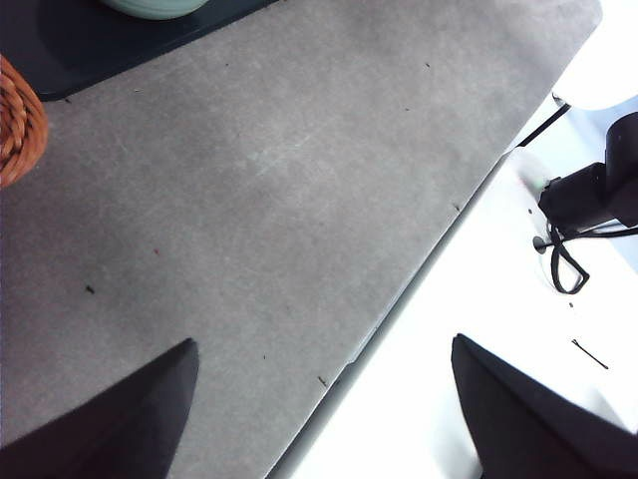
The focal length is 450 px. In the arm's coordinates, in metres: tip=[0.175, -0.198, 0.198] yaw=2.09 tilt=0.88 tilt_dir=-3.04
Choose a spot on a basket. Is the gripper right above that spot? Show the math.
Basket: pixel (23, 119)
Where the gripper would land: (197, 402)
Gap right in the picture ≈ -0.109 m
Gap up in the picture ≈ 0.116 m
Picture right, in the arm's axes = (cos(yaw), sin(yaw)) = (cos(2.09), sin(2.09)) = (-0.496, 0.868)
Picture up, in the arm's axes = (-sin(yaw), cos(yaw)) = (-0.868, -0.496)
Move = gap right · picture right + gap up · picture up = -0.109 · (-0.496, 0.868) + 0.116 · (-0.868, -0.496) = (-0.047, -0.152) m
New position = tip + move = (0.175, -0.198) + (-0.047, -0.152) = (0.128, -0.350) m
Distance to move = √((-0.047)² + (-0.152)²) = 0.159 m
Lined up (within 0.02 m)? 0.159 ≥ 0.02, so no
